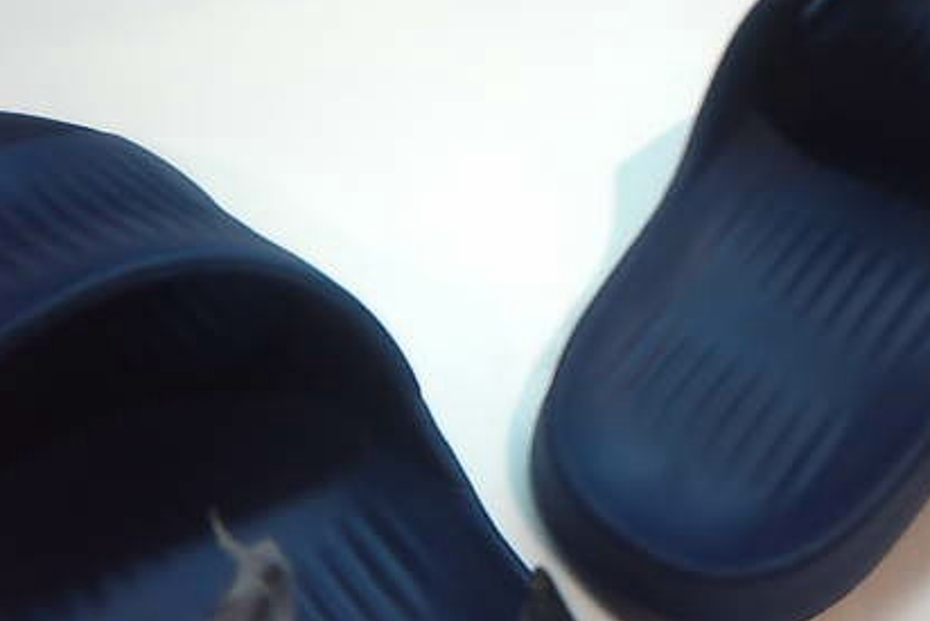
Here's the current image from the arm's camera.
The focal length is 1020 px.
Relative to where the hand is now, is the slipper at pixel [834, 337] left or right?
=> Relative to the end effector, the slipper at pixel [834, 337] falls on the right.
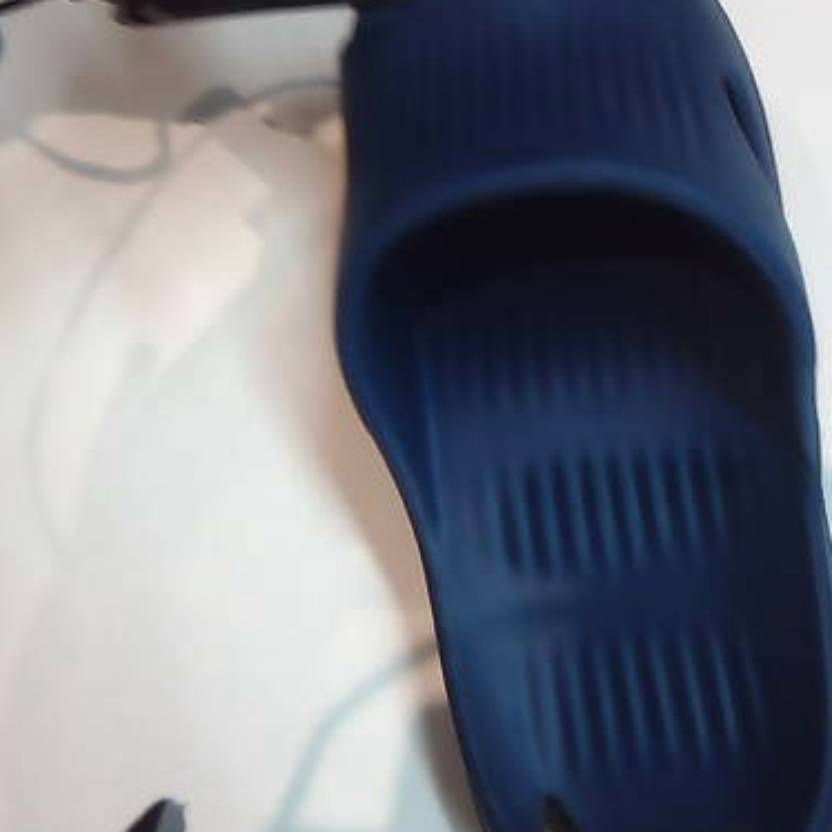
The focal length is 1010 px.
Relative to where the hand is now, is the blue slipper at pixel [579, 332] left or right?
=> Relative to the end effector, the blue slipper at pixel [579, 332] falls on the right.
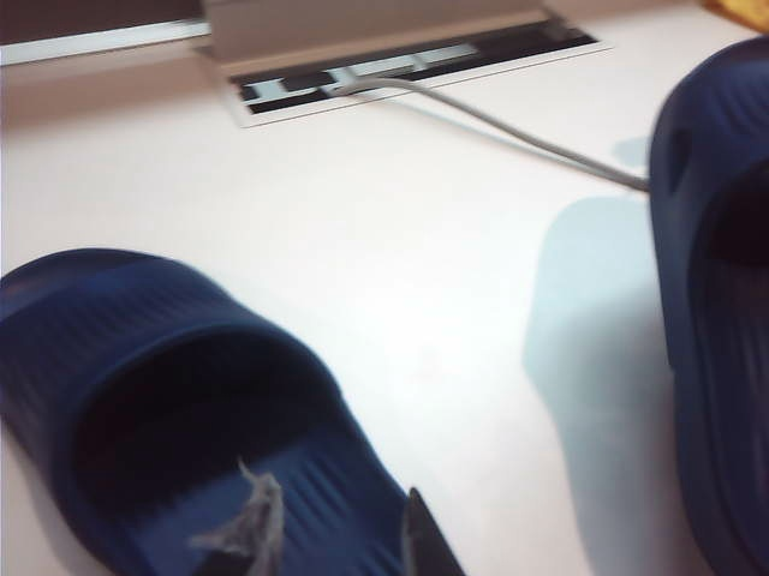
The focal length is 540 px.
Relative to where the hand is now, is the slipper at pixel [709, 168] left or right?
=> Relative to the end effector, the slipper at pixel [709, 168] falls on the right.
